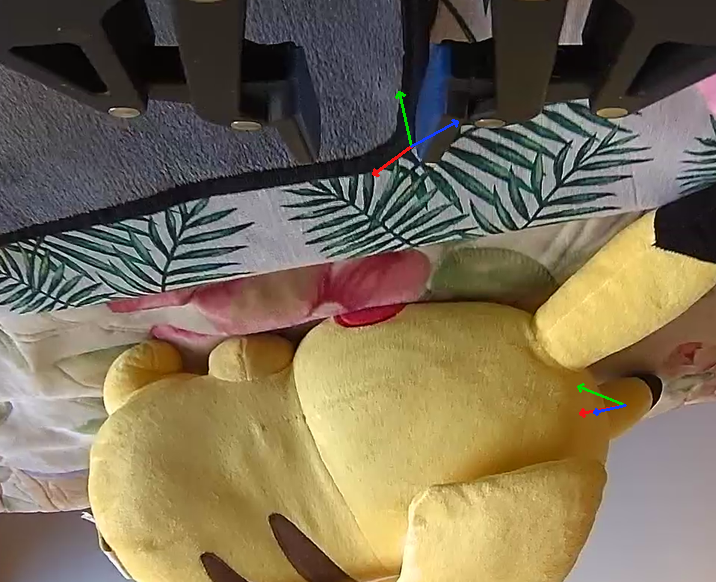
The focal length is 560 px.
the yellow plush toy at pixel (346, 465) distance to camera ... 0.34 m
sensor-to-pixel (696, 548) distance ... 1.12 m
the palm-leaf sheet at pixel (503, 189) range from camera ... 0.26 m
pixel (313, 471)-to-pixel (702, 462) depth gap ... 0.89 m
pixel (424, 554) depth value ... 0.30 m
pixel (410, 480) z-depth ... 0.32 m
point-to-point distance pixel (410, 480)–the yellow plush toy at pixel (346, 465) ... 0.04 m
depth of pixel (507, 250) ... 0.34 m
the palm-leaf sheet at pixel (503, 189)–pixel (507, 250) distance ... 0.08 m
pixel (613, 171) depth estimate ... 0.25 m
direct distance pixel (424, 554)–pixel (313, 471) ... 0.09 m
